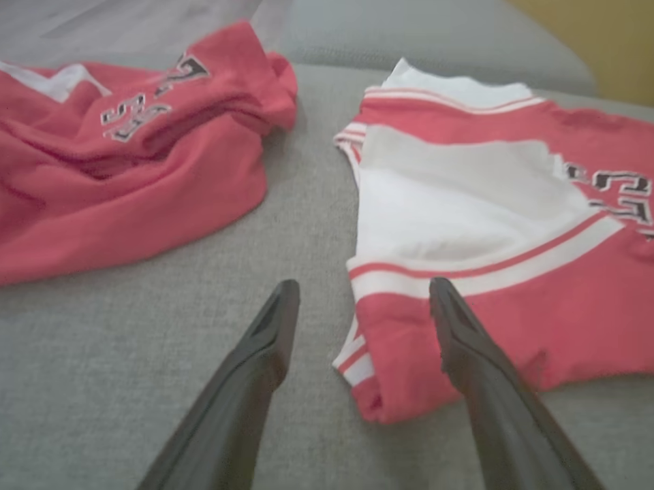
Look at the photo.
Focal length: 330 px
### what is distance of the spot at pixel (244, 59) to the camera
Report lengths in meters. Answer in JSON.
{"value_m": 0.196}

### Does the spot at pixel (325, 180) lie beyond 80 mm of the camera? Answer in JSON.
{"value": true}

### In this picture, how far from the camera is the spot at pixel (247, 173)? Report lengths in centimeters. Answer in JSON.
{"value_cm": 17.7}

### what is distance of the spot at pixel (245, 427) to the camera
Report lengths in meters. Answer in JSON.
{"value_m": 0.064}

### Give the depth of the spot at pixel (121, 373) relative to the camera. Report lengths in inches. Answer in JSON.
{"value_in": 5.0}

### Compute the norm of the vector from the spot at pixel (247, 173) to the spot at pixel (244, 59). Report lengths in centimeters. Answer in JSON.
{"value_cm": 7.2}

